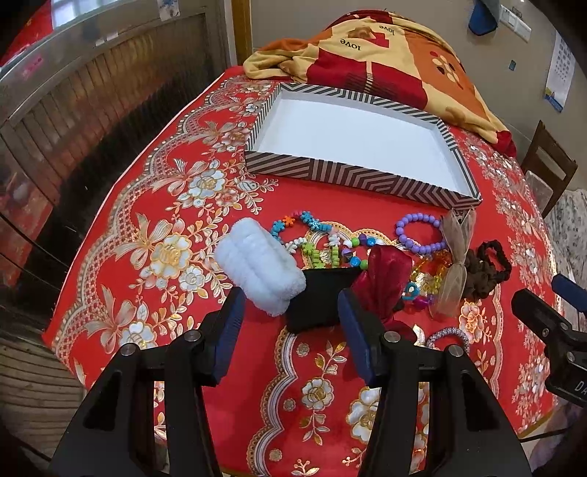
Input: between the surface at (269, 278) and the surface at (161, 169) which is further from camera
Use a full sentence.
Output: Of the surface at (269, 278) and the surface at (161, 169), the one with the larger depth is the surface at (161, 169).
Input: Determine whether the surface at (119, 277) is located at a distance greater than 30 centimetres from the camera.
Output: No.
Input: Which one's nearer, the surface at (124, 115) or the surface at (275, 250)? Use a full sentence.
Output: The surface at (124, 115) and the surface at (275, 250) differ in depth, and the closer of them is the surface at (275, 250).
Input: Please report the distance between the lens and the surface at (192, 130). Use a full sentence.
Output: The z-distance from the camera to the surface at (192, 130) is 32.8 centimetres.
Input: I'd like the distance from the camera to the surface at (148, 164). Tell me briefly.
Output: The camera depth at the surface at (148, 164) is 28.7 centimetres.
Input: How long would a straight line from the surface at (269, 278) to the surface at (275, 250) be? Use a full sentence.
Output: The surface at (275, 250) lies at a distance from the surface at (269, 278) of about 2.5 centimetres.
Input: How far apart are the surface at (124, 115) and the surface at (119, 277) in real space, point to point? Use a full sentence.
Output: distance from the surface at (124, 115) to the surface at (119, 277) is roughly 36.4 centimetres
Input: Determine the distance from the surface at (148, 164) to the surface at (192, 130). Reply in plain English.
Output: Straight-line distance, the surface at (148, 164) to the surface at (192, 130): 9.6 centimetres.
